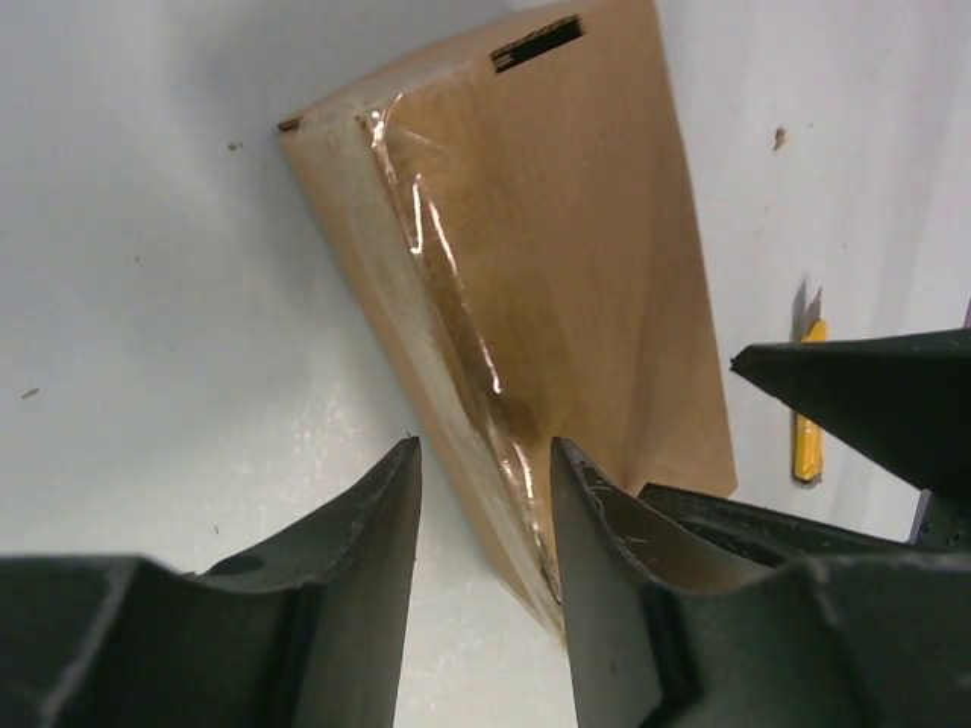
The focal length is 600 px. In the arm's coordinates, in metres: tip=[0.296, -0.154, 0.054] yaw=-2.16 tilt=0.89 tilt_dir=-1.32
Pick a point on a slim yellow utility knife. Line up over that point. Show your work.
Slim yellow utility knife: at (807, 454)
Going straight down, the gripper lands at: (483, 443)
Error right in the image ≈ 0.309 m
Error up in the image ≈ -0.102 m
Image right, in the arm's axes = (cos(yaw), sin(yaw)) = (cos(-2.16), sin(-2.16)) = (-0.556, -0.831)
Image up, in the arm's axes = (-sin(yaw), cos(yaw)) = (0.831, -0.556)
Move = error right × image right + error up × image up = 0.309 × (-0.556, -0.831) + (-0.102) × (0.831, -0.556) = (-0.257, -0.200) m
Goal = tip + move = (0.296, -0.154) + (-0.257, -0.200) = (0.039, -0.354) m
Distance to move = √((-0.257)² + (-0.200)²) = 0.326 m
Lined up before the move (within 0.02 m)? 0.326 ≥ 0.02, so no
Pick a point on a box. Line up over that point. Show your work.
Box: at (496, 185)
Going straight down, the gripper lands at: (483, 443)
Error right in the image ≈ 0.006 m
Error up in the image ≈ 0.062 m
Image right, in the arm's axes = (cos(yaw), sin(yaw)) = (cos(-2.16), sin(-2.16)) = (-0.556, -0.831)
Image up, in the arm's axes = (-sin(yaw), cos(yaw)) = (0.831, -0.556)
Move = error right × image right + error up × image up = 0.006 × (-0.556, -0.831) + 0.062 × (0.831, -0.556) = (0.048, -0.039) m
Goal = tip + move = (0.296, -0.154) + (0.048, -0.039) = (0.344, -0.193) m
Distance to move = √(0.048² + (-0.039)²) = 0.062 m
Lined up before the move (within 0.02 m)? 0.062 ≥ 0.02, so no
